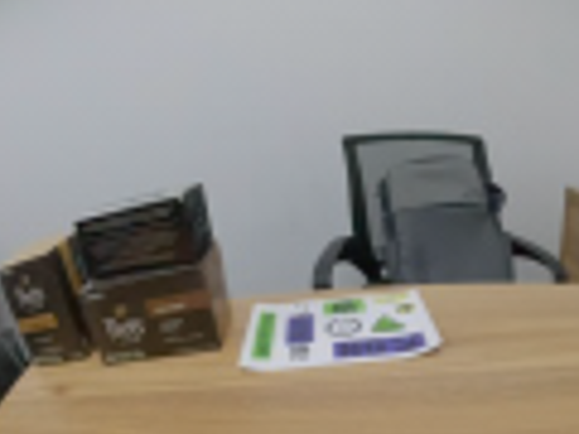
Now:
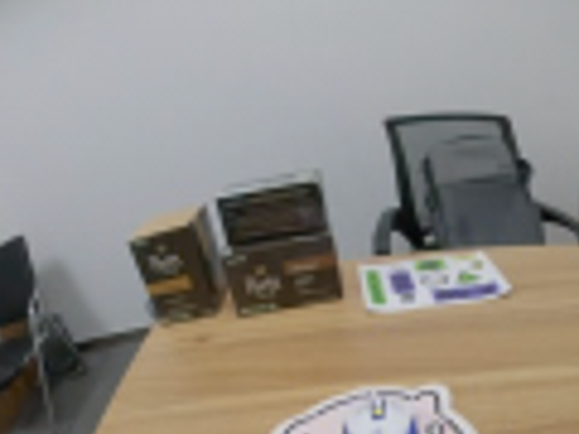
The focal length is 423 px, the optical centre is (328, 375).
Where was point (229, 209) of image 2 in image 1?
[88, 234]
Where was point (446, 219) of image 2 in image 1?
[401, 250]
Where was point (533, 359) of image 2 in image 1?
out of view
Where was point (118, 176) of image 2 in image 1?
[72, 189]
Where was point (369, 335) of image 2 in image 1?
[234, 403]
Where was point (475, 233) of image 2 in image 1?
[433, 267]
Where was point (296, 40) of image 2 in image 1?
[261, 51]
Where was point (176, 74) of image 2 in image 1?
[136, 84]
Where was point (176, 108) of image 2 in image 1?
[133, 120]
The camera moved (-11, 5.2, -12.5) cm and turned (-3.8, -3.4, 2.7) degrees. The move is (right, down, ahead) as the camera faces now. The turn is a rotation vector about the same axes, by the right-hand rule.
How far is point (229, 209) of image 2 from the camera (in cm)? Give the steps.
Match in image 1: (88, 234)
Lens distortion: too large to triangulate
Estimated depth ≈ 50.1 cm
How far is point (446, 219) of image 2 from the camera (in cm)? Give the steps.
Match in image 1: (401, 250)
Lens distortion: too large to triangulate
Estimated depth ≈ 108.8 cm
